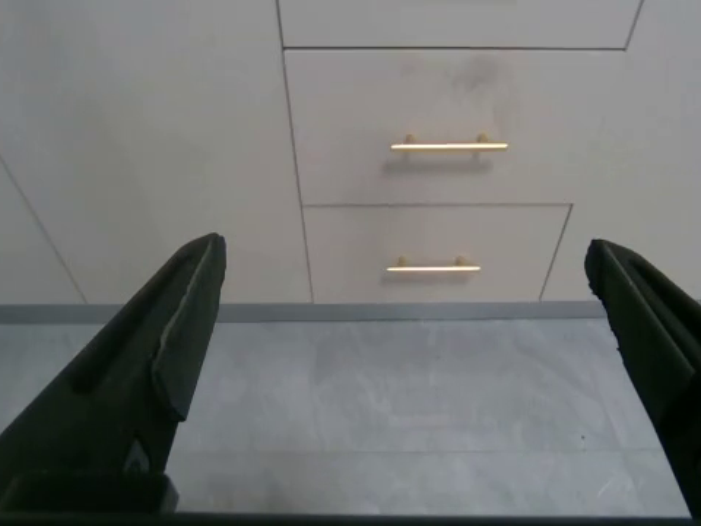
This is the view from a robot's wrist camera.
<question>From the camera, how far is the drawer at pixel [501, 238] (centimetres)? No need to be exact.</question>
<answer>73 cm</answer>
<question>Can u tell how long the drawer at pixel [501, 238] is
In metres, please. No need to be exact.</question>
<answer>0.39 m</answer>
